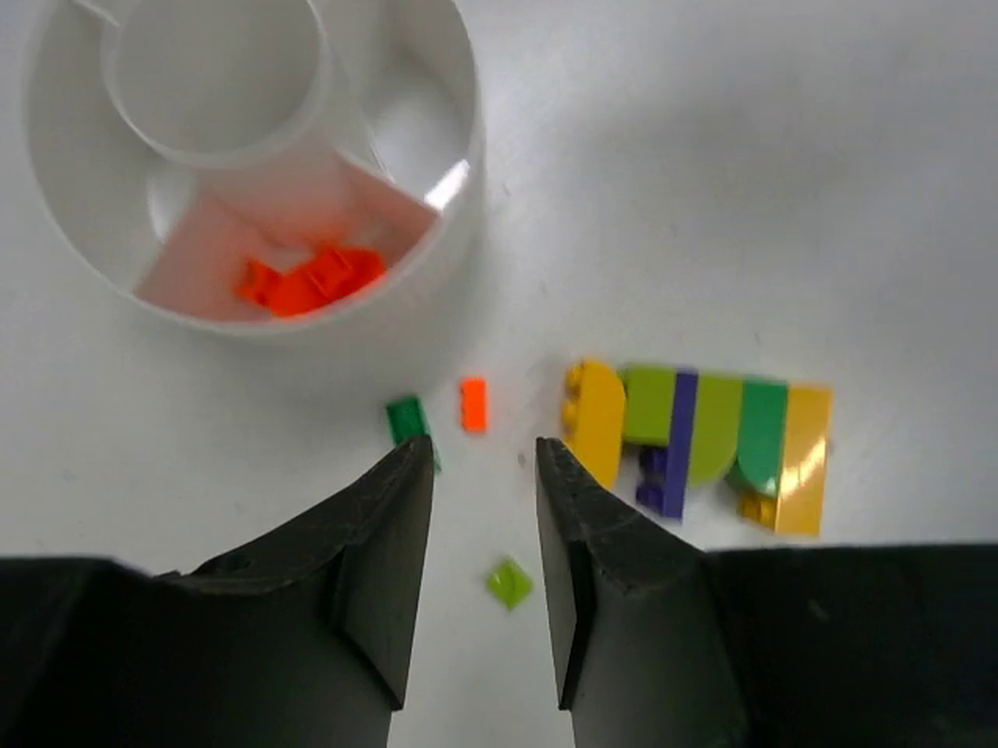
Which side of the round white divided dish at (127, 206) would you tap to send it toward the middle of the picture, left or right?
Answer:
left
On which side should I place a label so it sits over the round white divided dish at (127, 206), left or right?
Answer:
left
